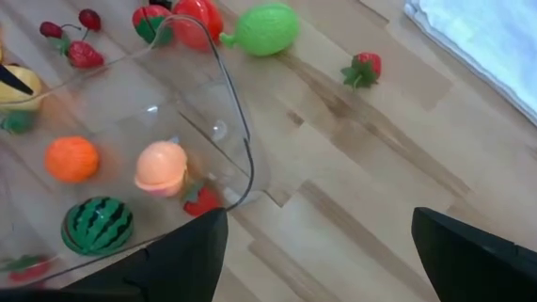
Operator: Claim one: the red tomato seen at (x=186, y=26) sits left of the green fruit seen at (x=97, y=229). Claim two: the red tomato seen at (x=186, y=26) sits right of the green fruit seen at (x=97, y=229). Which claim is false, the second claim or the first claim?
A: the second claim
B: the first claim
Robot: B
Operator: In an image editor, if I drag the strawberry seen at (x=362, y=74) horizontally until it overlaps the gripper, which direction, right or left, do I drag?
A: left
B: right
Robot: A
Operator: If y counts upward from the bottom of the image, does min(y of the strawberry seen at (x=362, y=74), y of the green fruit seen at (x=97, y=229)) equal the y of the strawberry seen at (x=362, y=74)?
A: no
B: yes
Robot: A
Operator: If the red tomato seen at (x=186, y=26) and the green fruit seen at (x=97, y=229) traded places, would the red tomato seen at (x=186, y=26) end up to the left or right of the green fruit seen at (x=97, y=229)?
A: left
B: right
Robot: A
